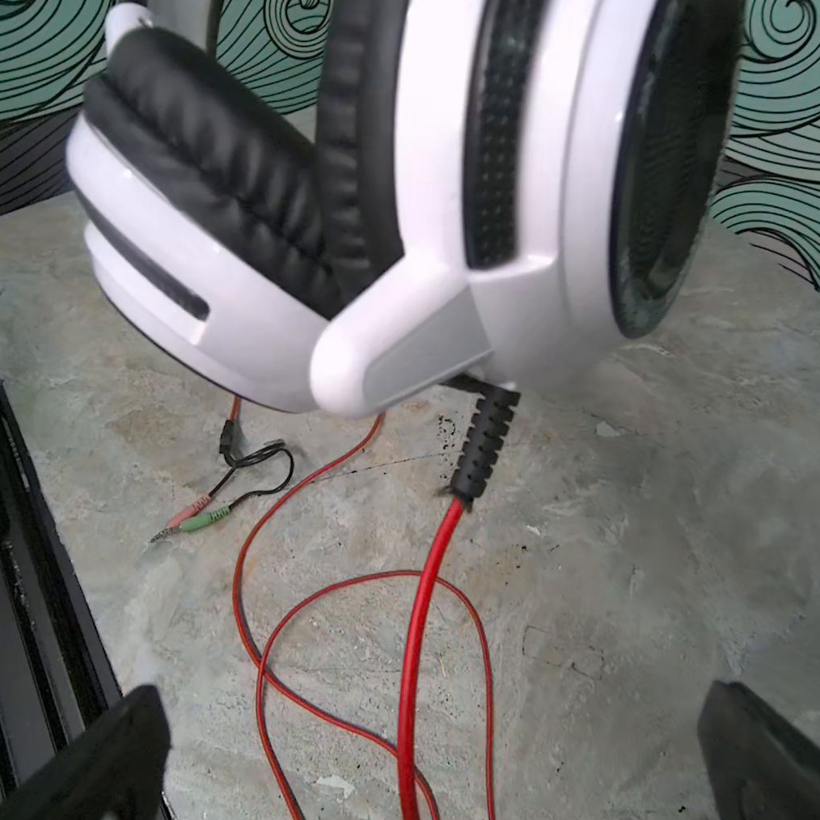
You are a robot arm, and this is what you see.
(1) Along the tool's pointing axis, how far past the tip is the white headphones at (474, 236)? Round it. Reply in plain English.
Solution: That'd be 0.03 m.
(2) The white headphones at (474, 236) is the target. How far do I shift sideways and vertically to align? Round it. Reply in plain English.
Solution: 0.01 m right and 0.07 m up in the gripper frame.
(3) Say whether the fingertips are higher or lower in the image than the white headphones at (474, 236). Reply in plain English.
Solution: The fingertips are lower in the image.
